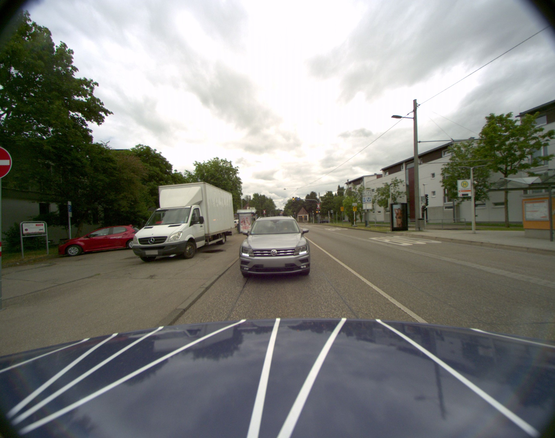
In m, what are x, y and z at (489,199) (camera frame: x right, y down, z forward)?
(24.73, -2.59, 22.89)

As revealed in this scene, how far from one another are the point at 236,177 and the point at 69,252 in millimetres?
42290

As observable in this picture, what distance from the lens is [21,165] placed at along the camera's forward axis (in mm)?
8971

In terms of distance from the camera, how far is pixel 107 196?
548 inches

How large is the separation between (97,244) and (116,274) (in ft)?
20.4

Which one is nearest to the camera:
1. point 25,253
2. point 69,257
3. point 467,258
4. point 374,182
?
point 467,258

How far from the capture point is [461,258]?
7.22 meters

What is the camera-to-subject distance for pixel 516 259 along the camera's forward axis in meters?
6.53

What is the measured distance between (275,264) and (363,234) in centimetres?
1467

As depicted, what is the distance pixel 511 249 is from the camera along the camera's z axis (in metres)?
7.43

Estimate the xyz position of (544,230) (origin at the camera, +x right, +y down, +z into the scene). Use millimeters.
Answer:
(11267, 390, 8267)

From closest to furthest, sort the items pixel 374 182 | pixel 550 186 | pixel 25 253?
pixel 550 186 → pixel 25 253 → pixel 374 182

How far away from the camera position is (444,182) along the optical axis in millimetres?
24782

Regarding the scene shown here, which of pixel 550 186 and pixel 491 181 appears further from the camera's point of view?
pixel 491 181

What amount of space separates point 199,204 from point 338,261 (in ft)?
22.0

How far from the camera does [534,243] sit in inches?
325

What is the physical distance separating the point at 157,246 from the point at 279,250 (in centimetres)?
483

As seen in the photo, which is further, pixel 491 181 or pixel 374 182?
pixel 374 182

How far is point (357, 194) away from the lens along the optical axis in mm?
45840

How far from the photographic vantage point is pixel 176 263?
25.4 ft

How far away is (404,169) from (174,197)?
3784cm

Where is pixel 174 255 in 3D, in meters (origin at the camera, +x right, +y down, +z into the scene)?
(-3.76, 1.25, 7.06)

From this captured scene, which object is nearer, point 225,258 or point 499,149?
point 225,258
